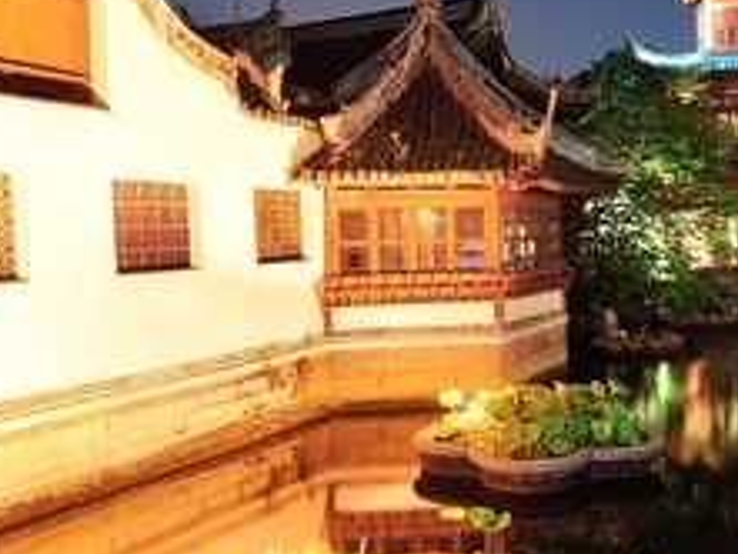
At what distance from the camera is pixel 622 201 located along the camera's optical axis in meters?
23.3

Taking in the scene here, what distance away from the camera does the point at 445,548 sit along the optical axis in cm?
938

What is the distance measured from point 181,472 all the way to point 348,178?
5313 millimetres

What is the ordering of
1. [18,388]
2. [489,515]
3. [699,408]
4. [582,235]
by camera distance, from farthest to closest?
1. [582,235]
2. [699,408]
3. [18,388]
4. [489,515]

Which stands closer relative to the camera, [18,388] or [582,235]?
[18,388]

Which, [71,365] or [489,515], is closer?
[489,515]

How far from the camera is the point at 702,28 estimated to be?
31.8m

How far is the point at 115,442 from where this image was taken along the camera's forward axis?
39.1 feet

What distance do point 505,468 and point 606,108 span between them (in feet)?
50.9

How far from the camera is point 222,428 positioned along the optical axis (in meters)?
13.6

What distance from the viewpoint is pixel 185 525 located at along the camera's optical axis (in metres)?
10.3

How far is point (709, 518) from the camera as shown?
972 cm

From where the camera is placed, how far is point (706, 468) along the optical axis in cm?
1159

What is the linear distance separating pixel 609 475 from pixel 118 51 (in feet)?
26.0

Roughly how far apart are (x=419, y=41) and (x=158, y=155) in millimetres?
5569

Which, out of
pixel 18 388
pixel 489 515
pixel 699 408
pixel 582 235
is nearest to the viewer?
pixel 489 515

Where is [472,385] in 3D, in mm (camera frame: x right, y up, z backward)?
(1786, -1794, -15935)

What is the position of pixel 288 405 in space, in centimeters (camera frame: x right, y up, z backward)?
(-113, -194, -1497)

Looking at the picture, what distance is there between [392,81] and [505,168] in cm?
252

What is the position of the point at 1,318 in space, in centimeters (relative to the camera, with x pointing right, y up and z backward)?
(-374, -42, -1065)

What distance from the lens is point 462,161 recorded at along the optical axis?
15179 mm

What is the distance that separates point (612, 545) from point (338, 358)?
23.8 feet

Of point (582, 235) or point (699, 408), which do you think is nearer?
point (699, 408)
